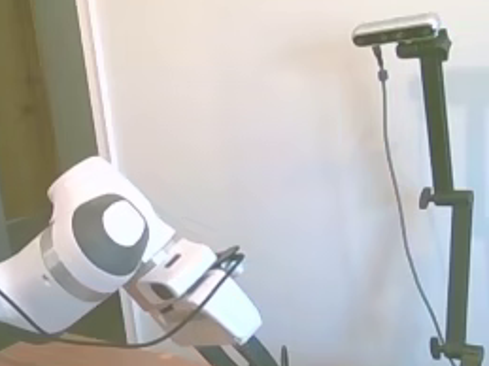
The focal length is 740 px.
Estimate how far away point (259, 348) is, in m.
0.81
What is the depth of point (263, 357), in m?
0.81
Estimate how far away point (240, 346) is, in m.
0.79
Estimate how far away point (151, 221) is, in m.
0.82
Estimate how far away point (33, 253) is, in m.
0.75
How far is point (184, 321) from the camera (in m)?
0.85
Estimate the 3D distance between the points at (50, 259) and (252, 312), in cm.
21.4
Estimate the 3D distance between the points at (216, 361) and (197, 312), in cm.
11.9
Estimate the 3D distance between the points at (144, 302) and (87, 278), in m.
0.12
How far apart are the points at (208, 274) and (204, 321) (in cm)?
5.6
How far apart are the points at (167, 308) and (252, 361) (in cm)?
11.0
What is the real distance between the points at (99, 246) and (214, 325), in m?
0.16
